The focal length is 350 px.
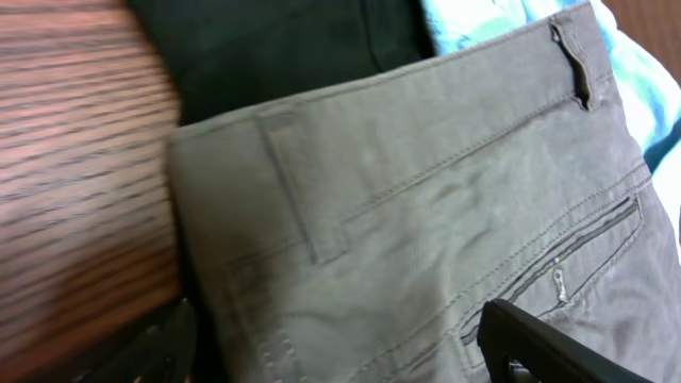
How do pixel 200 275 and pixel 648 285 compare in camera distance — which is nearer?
pixel 200 275

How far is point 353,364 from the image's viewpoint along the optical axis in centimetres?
10.3

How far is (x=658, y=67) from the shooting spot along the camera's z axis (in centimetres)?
22.4

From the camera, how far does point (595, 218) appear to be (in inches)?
6.35

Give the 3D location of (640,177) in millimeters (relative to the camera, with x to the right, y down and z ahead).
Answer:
(156, -7, 176)

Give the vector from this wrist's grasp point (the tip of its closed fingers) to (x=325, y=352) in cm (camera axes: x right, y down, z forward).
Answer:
(-0.3, 1.2, 0.5)

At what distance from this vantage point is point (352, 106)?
10.9 cm

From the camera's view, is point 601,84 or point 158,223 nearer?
point 158,223

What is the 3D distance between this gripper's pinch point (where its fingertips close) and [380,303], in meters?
0.019

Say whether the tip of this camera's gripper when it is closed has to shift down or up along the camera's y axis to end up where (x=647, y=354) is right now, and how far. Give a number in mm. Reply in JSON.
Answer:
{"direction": "down", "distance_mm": 49}

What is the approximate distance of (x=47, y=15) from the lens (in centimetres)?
9.9

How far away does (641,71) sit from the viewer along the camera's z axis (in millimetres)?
223

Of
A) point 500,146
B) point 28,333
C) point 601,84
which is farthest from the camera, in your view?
point 601,84

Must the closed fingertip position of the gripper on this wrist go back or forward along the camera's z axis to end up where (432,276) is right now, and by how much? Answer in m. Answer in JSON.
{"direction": "forward", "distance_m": 0.024}

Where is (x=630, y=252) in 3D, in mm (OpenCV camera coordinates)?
(147, 31, 172)

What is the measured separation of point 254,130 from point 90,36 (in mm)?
60

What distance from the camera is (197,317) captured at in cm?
10.4

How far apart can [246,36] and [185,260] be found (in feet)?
0.236

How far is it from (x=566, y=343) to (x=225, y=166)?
0.286 ft

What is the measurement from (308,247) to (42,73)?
0.293 feet

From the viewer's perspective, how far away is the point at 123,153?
10.3cm

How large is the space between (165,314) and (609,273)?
192 millimetres

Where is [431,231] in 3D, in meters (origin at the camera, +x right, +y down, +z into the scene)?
(0.033, 0.014, 0.120)

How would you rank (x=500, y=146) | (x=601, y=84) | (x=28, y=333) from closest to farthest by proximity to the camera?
1. (x=28, y=333)
2. (x=500, y=146)
3. (x=601, y=84)

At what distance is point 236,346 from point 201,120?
0.215 feet

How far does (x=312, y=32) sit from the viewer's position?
0.116 m

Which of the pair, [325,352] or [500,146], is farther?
[500,146]
